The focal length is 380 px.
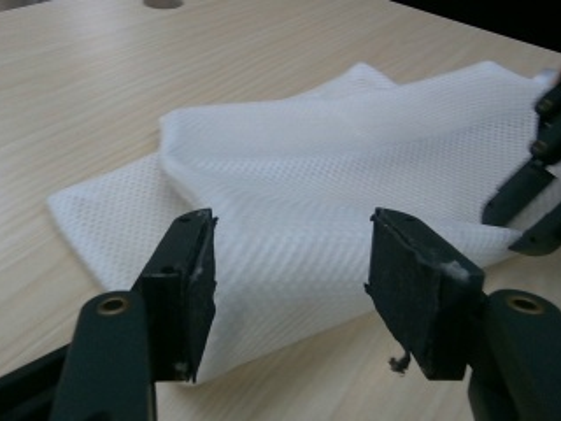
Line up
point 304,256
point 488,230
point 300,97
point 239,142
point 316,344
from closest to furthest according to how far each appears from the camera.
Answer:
point 304,256 < point 316,344 < point 488,230 < point 239,142 < point 300,97

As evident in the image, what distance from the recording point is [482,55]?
0.463 meters

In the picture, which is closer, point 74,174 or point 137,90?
point 74,174

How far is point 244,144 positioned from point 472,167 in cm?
16.3

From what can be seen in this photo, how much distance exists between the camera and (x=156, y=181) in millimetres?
233

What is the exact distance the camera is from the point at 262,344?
0.153m

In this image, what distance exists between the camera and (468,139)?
11.57 inches

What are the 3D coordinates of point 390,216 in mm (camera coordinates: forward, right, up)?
(96, 27, -2)

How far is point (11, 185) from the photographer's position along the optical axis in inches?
8.58

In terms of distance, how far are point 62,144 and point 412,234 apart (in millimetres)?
244

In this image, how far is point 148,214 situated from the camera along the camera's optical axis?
0.702 feet

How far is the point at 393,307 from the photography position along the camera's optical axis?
91mm

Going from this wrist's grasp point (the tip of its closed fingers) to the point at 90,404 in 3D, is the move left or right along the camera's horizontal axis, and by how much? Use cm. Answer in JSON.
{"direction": "left", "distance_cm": 2.8}

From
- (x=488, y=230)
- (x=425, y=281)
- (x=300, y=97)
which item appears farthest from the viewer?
(x=300, y=97)

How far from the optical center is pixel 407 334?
0.084 m

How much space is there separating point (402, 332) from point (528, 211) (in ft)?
0.603

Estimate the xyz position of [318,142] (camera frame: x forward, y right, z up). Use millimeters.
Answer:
(279, 27, 49)

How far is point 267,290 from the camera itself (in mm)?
135

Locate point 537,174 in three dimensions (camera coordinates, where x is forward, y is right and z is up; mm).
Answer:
(215, 141, 20)

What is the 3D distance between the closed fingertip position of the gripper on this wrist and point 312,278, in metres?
0.039

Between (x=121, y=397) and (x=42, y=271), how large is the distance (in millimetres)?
166

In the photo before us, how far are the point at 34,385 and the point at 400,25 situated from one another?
554 mm

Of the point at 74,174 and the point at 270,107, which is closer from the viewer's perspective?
the point at 74,174

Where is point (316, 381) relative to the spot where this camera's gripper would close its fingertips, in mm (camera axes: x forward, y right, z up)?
(50, 11, -66)

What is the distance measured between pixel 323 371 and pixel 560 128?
0.176 metres

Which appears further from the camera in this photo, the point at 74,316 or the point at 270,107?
the point at 270,107

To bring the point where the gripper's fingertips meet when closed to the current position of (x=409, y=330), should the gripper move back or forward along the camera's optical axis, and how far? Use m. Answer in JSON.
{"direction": "back", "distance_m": 0.031}
